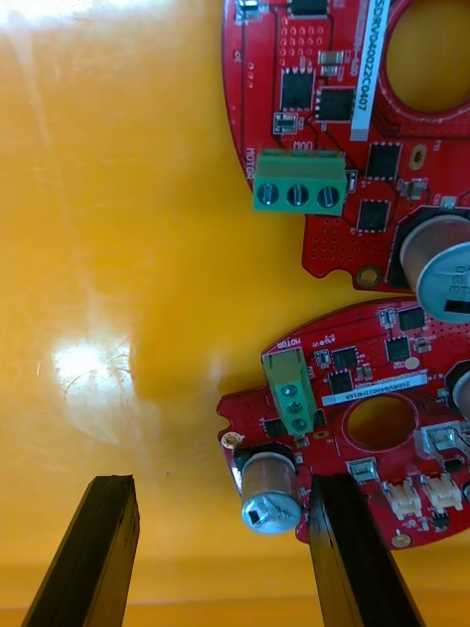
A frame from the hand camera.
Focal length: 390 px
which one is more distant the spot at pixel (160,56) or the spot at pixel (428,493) I think the spot at pixel (428,493).
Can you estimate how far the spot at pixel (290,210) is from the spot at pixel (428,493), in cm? The distance is about 9.6 centimeters.
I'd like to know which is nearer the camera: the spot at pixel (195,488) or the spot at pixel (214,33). The spot at pixel (214,33) sits closer.
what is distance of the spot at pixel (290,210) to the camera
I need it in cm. About 6.7 centimeters.
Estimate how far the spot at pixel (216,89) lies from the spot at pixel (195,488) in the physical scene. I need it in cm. Best guess: 12.5 centimeters.
